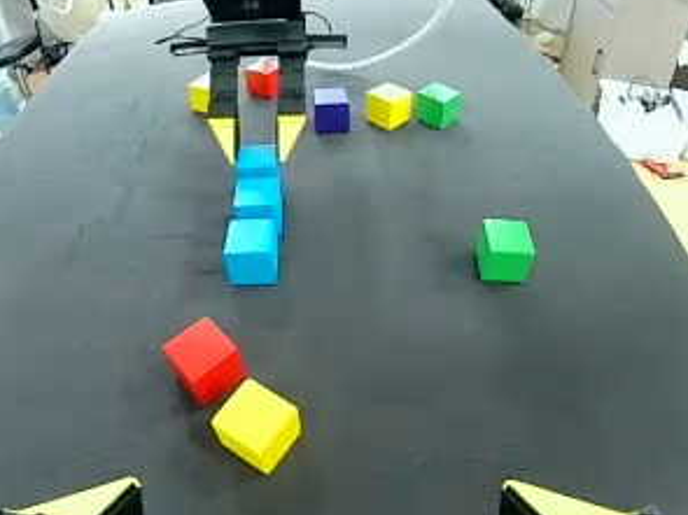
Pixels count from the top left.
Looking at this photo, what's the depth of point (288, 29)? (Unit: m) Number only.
0.344
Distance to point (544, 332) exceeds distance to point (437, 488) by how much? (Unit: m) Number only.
0.066
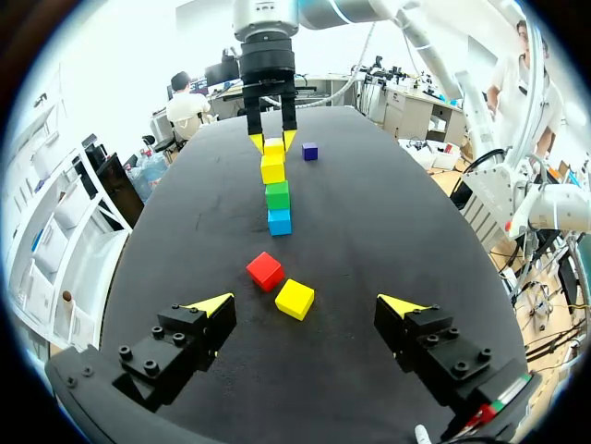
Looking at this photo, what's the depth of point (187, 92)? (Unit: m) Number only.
1.381
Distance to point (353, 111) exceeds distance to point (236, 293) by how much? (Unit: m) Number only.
0.471
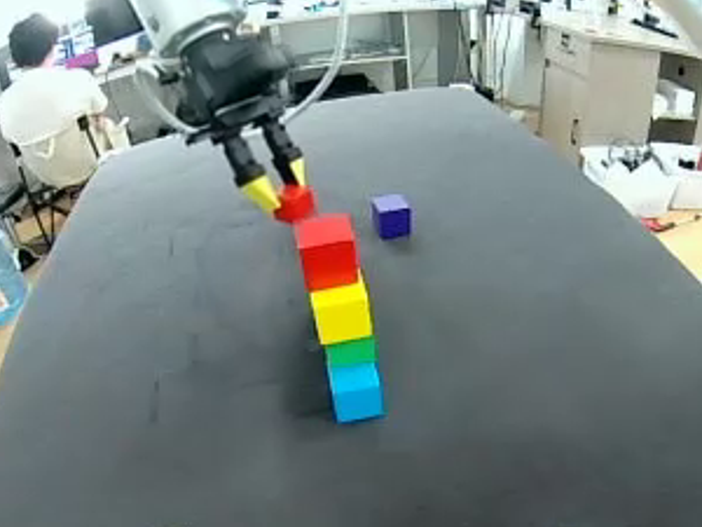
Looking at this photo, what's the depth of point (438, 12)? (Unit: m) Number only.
2.702
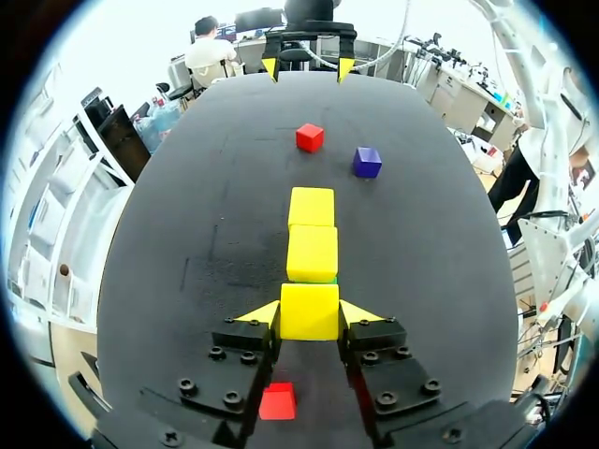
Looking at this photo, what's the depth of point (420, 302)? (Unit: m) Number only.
0.187
